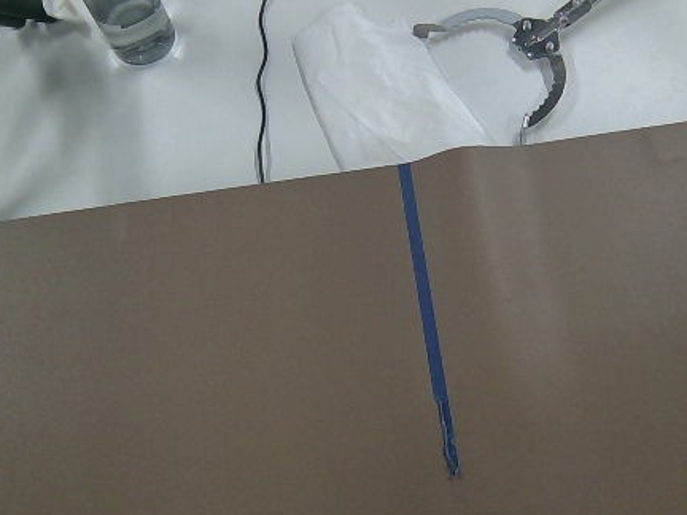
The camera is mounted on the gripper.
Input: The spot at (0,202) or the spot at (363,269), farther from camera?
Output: spot at (0,202)
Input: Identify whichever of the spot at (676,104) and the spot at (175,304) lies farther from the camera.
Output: spot at (676,104)
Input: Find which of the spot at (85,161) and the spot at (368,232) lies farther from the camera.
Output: spot at (85,161)
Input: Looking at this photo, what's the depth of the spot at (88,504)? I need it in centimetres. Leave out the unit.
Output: 52
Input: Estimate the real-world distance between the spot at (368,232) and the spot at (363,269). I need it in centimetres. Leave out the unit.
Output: 3
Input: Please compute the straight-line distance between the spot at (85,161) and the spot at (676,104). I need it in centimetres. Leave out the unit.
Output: 59
